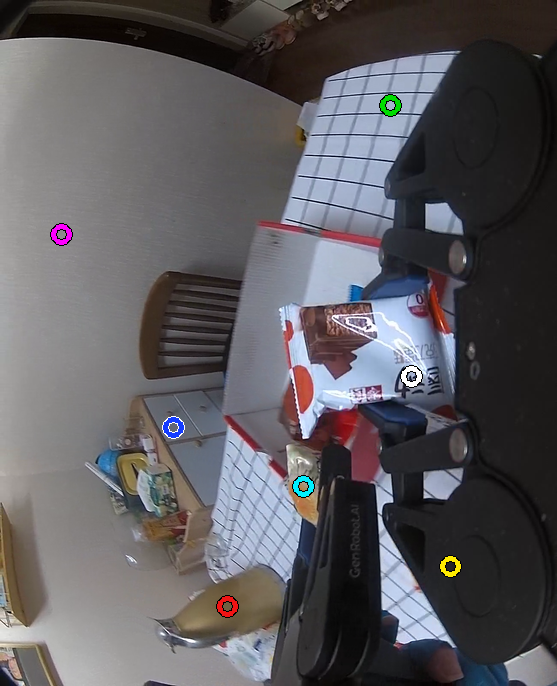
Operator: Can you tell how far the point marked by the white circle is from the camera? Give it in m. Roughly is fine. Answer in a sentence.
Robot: It's 0.12 m away.
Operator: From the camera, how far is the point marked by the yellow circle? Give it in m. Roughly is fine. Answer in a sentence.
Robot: I'd say 0.05 m.
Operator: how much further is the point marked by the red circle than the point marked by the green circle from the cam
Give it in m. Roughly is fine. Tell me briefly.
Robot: About 0.14 m further away.
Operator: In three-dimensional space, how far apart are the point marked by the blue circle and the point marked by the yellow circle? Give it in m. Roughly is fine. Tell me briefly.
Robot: Approximately 1.12 m.
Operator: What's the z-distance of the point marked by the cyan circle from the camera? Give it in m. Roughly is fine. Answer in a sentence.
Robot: The depth is 0.19 m.
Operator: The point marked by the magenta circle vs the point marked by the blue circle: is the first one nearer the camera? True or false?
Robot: true
